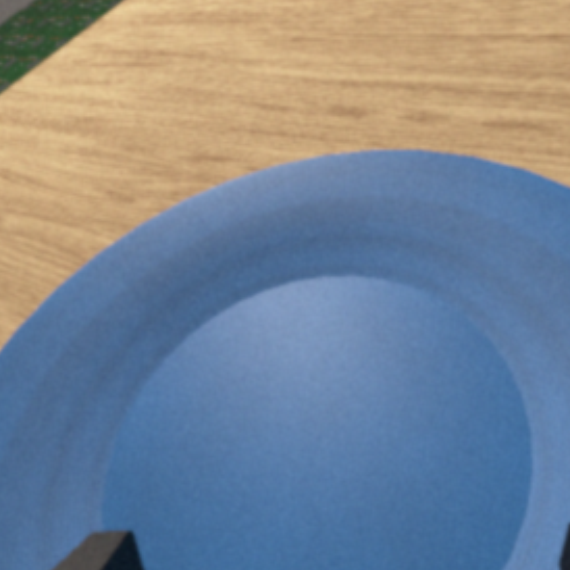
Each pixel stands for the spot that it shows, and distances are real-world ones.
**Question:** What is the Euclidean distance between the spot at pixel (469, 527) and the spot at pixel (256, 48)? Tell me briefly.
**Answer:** It comes to 35.6 cm.

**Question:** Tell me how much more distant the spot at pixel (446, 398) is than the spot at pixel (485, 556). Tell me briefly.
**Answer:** The spot at pixel (446, 398) is farther by 3.6 cm.

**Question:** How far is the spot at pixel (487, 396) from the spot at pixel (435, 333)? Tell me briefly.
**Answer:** Estimated: 3.1 cm.

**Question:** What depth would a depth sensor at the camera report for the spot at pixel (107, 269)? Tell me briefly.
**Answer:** The spot at pixel (107, 269) sits about 20.6 cm away.

